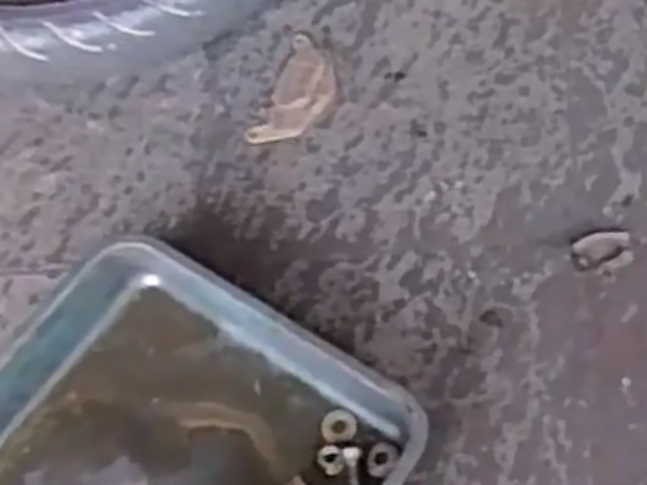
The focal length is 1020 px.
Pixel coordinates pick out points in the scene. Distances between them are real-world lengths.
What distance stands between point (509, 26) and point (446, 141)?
0.436ft

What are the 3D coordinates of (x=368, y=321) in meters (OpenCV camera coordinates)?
(0.035, 0.058, 0.761)

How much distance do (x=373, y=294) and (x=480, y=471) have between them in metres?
0.158

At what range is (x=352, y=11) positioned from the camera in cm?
91.9

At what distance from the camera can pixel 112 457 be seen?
75.4 cm

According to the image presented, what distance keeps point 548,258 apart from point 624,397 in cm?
12.3

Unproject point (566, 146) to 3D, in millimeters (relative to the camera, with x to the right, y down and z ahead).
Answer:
(192, -77, 797)

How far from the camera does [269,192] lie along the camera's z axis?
2.756 feet

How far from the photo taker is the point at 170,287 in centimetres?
77.8

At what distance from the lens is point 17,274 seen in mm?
854

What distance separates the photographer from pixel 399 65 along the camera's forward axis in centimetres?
87.5

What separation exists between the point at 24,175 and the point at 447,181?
1.107 feet

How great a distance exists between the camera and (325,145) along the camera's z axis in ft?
2.783

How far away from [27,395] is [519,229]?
354mm

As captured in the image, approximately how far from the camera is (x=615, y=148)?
78.4cm

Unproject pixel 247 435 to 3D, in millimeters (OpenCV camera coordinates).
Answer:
(-46, 131, 737)

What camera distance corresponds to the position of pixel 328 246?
803 mm
